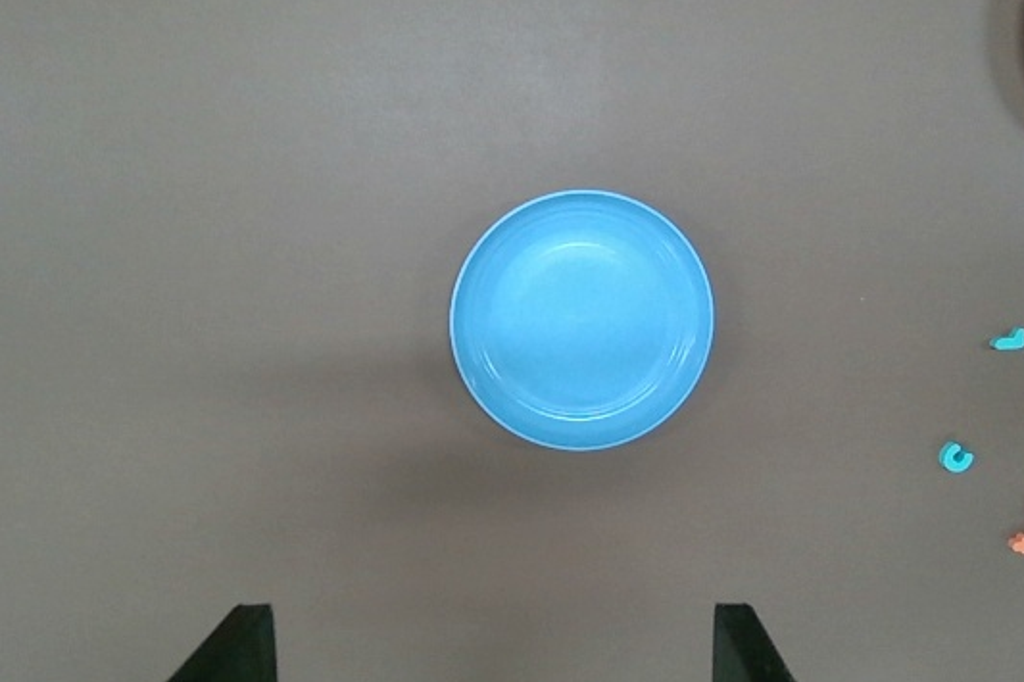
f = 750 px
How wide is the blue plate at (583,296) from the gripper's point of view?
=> roughly 0.196 m
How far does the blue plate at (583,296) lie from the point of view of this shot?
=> roughly 0.571 m
